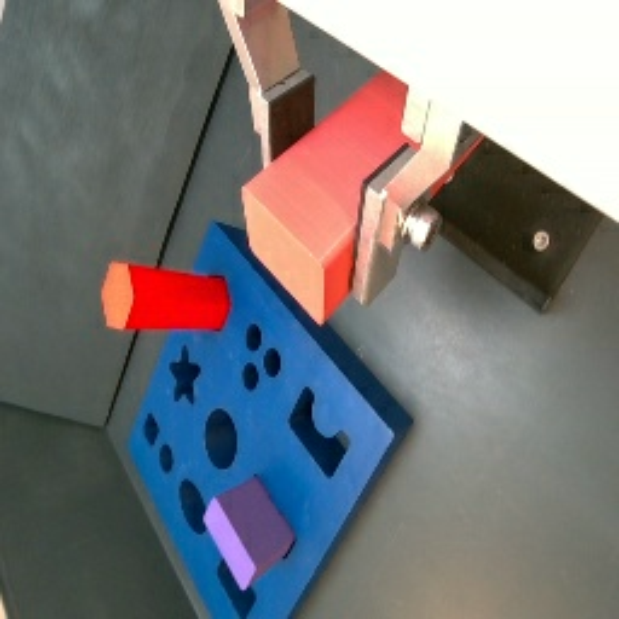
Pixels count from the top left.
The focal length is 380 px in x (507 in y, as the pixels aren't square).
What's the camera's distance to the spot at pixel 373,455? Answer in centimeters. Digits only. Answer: 27.8
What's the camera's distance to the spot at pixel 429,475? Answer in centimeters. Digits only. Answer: 30.5
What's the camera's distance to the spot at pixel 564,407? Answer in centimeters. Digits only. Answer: 25.8
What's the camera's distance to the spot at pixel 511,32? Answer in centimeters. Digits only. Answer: 6.3
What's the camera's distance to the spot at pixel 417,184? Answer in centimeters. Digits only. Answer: 11.1
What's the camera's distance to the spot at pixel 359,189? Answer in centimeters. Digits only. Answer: 13.5
